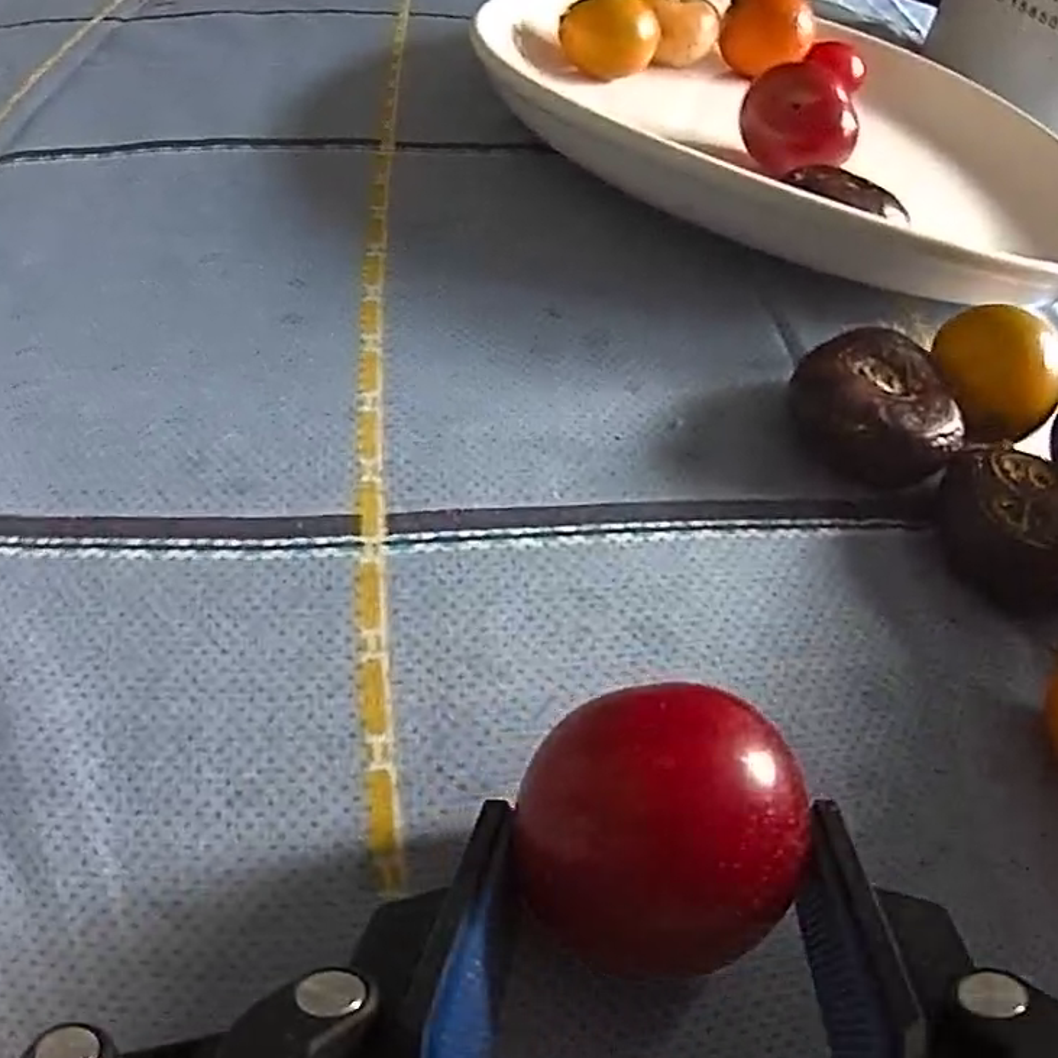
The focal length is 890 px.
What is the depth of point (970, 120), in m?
0.350
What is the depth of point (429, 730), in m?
0.138
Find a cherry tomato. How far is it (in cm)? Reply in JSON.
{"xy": [657, 841], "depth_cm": 9.5}
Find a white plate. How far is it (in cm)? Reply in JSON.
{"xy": [1012, 220], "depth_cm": 31.5}
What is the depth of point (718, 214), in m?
0.214
